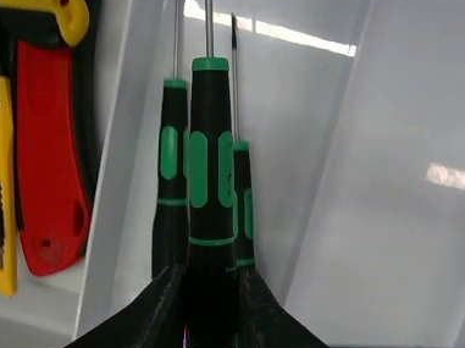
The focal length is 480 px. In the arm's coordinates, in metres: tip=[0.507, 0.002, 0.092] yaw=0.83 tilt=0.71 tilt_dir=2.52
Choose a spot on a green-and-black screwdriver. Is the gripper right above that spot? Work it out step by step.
Green-and-black screwdriver: at (211, 277)
Spot straight below the gripper: (209, 279)
Error right in the picture ≈ 0.002 m
Error up in the picture ≈ 0.005 m
Picture right, in the arm's axes = (cos(yaw), sin(yaw)) = (cos(0.83), sin(0.83)) = (0.675, 0.738)
Picture up, in the arm's axes = (-sin(yaw), cos(yaw)) = (-0.738, 0.675)
Move = error right × picture right + error up × picture up = 0.002 × (0.675, 0.738) + 0.005 × (-0.738, 0.675) = (-0.002, 0.005) m
New position = tip + move = (0.507, 0.002) + (-0.002, 0.005) = (0.505, 0.007) m
Length of the move = √((-0.002)² + 0.005²) = 0.005 m
Lined up (within 0.02 m)? 0.005 < 0.02, so yes
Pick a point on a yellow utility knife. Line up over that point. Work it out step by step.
Yellow utility knife: at (43, 10)
Spot straight below the gripper: (209, 279)
Error right in the picture ≈ -0.065 m
Error up in the picture ≈ 0.089 m
Picture right, in the arm's axes = (cos(yaw), sin(yaw)) = (cos(0.83), sin(0.83)) = (0.675, 0.738)
Picture up, in the arm's axes = (-sin(yaw), cos(yaw)) = (-0.738, 0.675)
Move = error right × picture right + error up × picture up = -0.065 × (0.675, 0.738) + 0.089 × (-0.738, 0.675) = (-0.110, 0.012) m
New position = tip + move = (0.507, 0.002) + (-0.110, 0.012) = (0.397, 0.014) m
Length of the move = √((-0.110)² + 0.012²) = 0.111 m
Lined up already (within 0.02 m)? 0.111 ≥ 0.02, so no
